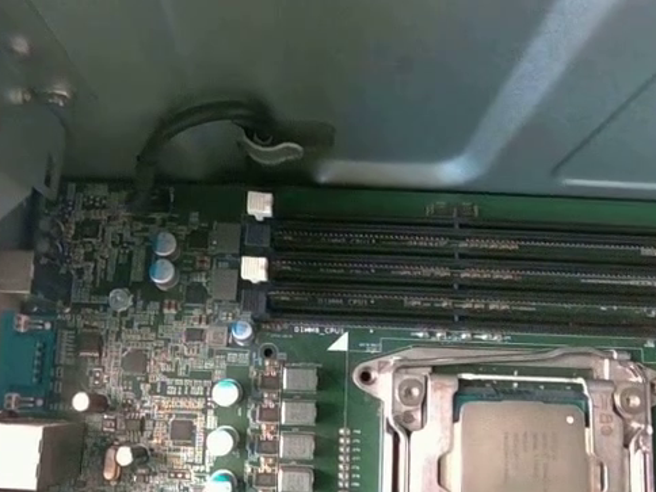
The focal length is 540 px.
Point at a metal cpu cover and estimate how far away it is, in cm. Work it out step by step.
Location: (511, 462)
Edge pixels: (380, 475), (650, 473)
Span in pixels = sqrt((650 - 380)^2 + (475 - 473)^2) = 270 px
Physical span: about 8.2 cm
Depth = focal length * physical span / span in pixels = 540 * 8.2 / 270 = 16.4 cm
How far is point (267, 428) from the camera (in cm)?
17.1
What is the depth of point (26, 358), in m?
0.169
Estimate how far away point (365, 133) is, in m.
0.158
